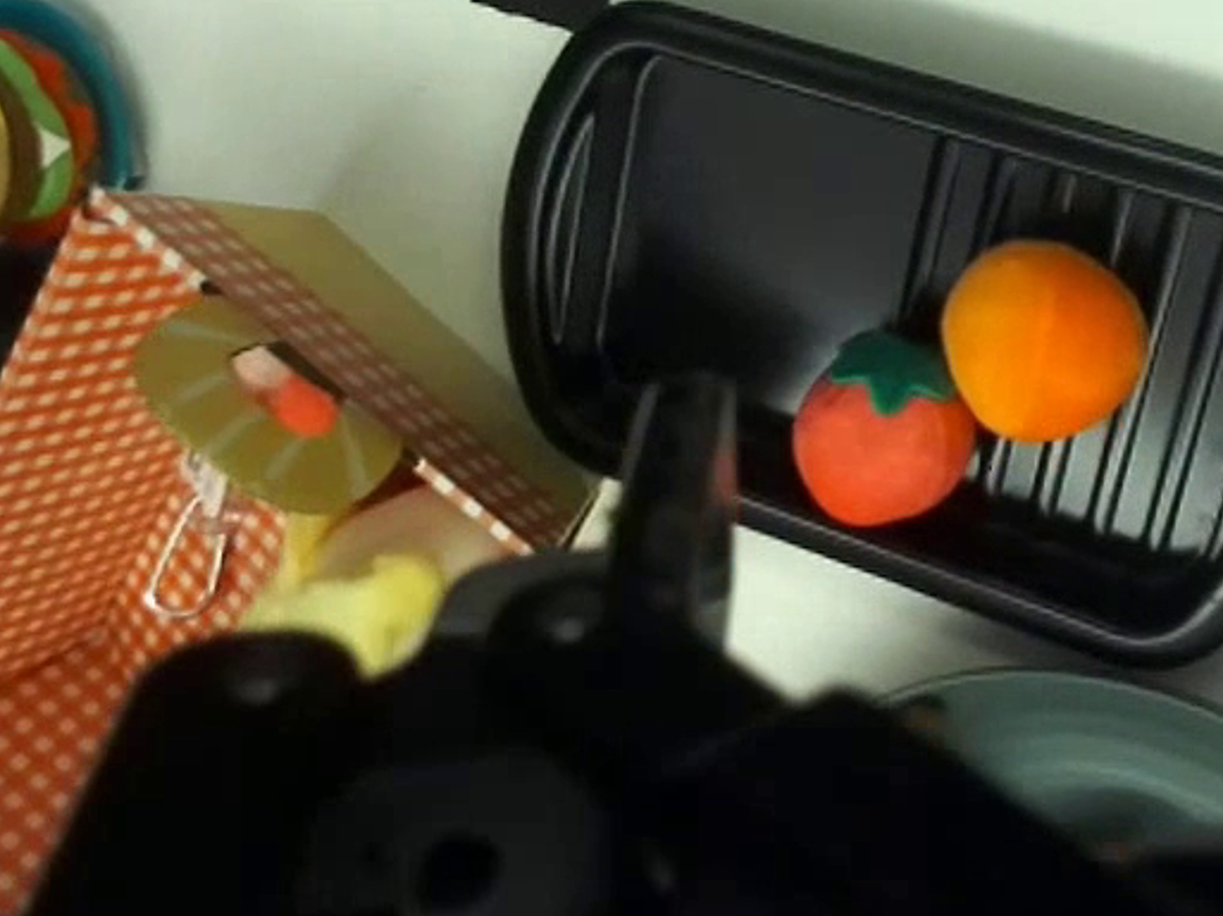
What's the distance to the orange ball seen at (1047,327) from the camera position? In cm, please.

47.2 cm

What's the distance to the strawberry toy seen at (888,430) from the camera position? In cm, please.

48.9 cm

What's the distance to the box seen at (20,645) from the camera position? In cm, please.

63.8 cm

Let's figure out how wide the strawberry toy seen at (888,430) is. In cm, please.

4.9 cm

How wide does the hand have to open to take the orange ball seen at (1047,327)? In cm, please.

5.4 cm

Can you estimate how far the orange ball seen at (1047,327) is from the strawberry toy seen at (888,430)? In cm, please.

5.5 cm

